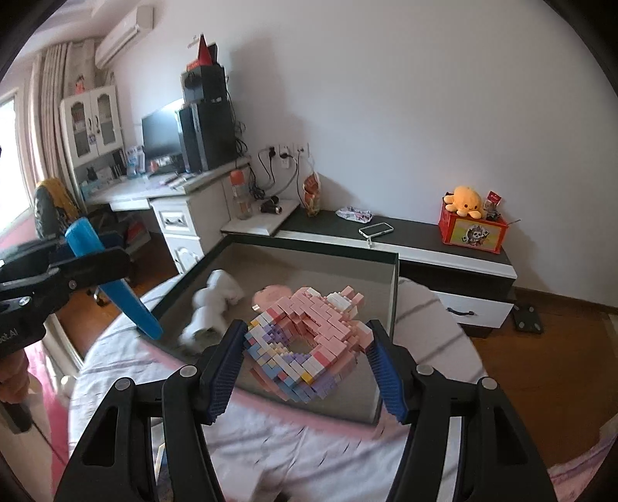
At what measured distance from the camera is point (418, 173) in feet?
3.352

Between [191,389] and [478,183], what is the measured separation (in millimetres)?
1328

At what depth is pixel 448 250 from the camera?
3.040ft

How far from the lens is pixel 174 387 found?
0.201 feet

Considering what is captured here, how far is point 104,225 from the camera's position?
1.472 metres

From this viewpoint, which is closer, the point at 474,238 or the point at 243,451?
the point at 243,451

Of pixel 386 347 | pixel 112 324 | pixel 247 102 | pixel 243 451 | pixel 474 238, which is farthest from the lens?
pixel 247 102

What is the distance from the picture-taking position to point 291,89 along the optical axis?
0.980 metres

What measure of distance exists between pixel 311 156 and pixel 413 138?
0.537m

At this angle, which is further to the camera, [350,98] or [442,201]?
[442,201]

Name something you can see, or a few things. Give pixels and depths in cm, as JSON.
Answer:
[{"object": "bed", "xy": [317, 444], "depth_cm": 17.2}, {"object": "phone", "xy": [376, 230], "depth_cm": 108.4}, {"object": "crate", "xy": [473, 232], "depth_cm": 87.8}, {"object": "desk", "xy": [182, 193], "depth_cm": 89.8}, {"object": "box", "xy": [394, 294], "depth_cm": 26.4}, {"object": "low shelf", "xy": [425, 247], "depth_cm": 95.4}]

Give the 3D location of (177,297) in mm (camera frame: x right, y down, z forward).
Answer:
(-173, 45, 291)

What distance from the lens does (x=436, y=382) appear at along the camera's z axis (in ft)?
0.209

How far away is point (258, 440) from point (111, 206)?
1671 millimetres

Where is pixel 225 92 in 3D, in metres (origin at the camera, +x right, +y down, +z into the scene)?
(-0.423, -0.925, 0.987)

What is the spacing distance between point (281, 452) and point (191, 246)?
1.098 m

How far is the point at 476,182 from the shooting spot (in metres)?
0.917

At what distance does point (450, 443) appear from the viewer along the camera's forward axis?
14.6 cm
